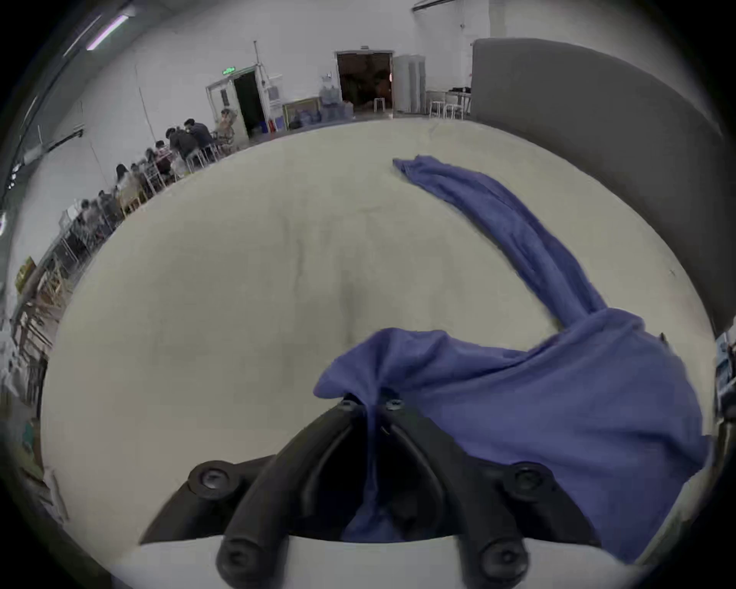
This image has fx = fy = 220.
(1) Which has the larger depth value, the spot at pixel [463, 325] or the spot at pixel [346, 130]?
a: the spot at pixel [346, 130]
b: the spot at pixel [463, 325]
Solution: a
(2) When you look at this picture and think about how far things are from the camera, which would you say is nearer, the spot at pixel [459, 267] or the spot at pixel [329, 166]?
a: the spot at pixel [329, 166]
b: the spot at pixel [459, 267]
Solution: b
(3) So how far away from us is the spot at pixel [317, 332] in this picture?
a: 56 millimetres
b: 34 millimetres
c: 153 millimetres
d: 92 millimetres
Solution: c
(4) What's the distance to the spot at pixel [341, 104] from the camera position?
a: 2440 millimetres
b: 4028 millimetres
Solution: b
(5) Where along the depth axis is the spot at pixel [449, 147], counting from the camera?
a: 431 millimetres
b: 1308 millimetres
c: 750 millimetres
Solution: a
